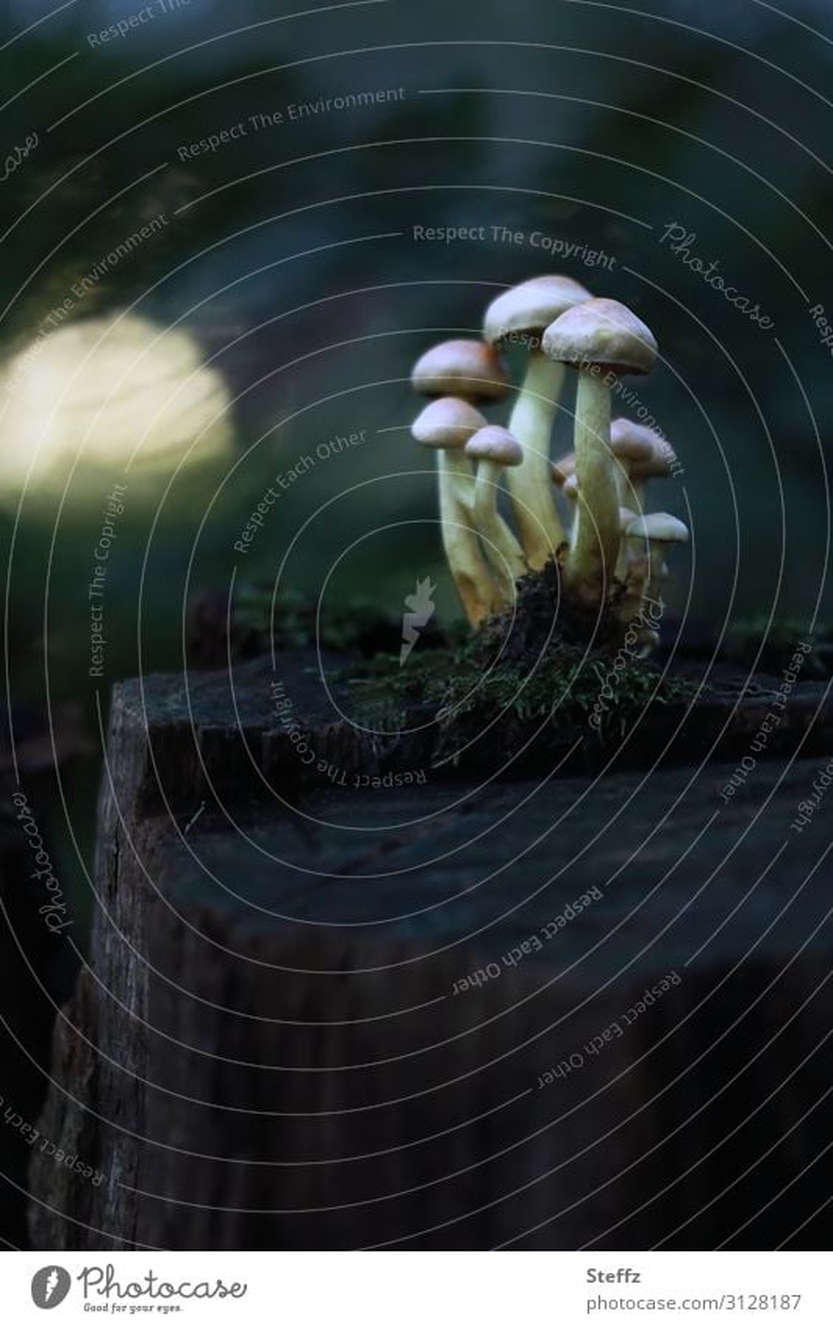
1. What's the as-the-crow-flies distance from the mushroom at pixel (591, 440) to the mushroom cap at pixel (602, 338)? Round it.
3 centimetres
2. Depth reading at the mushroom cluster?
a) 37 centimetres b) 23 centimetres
a
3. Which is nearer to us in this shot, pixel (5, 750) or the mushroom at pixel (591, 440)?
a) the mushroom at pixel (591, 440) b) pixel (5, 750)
a
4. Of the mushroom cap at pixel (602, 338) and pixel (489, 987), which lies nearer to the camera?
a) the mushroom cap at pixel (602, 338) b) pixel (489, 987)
b
